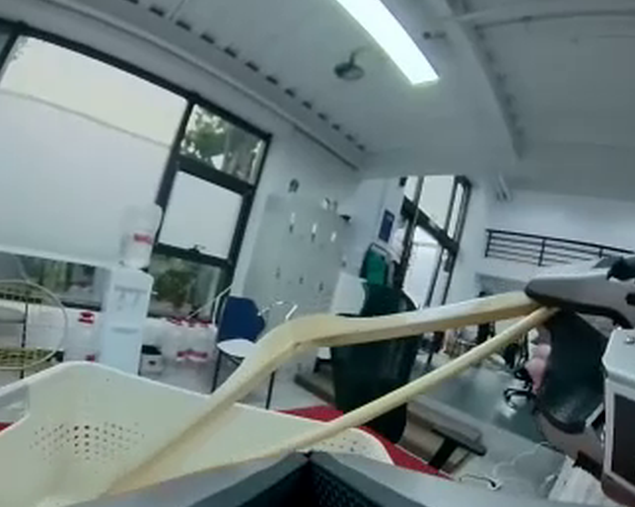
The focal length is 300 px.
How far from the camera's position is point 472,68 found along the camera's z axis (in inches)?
69.08

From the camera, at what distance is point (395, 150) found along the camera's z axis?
3.601 metres

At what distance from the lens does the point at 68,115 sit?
6.519ft

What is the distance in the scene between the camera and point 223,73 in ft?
8.250

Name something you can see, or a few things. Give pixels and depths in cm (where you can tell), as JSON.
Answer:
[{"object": "basket", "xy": [54, 438], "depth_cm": 21.1}, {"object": "held hanger", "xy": [334, 338]}]

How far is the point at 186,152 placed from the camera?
2.757m

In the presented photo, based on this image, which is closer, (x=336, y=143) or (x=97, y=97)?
(x=97, y=97)

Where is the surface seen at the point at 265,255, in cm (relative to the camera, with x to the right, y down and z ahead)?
(-49.4, 1.4, 280.9)

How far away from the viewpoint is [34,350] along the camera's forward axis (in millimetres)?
1546

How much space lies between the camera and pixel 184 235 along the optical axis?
282.2cm

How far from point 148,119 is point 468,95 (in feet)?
9.055

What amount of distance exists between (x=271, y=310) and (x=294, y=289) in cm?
32.0

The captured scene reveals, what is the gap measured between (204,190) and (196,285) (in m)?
0.978

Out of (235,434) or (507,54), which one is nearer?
(235,434)

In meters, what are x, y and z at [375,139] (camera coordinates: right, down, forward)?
(0.683, -1.362, 3.484)

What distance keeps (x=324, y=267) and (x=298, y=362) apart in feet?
3.438

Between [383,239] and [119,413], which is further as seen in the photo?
[383,239]

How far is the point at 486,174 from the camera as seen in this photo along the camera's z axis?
9.384 feet
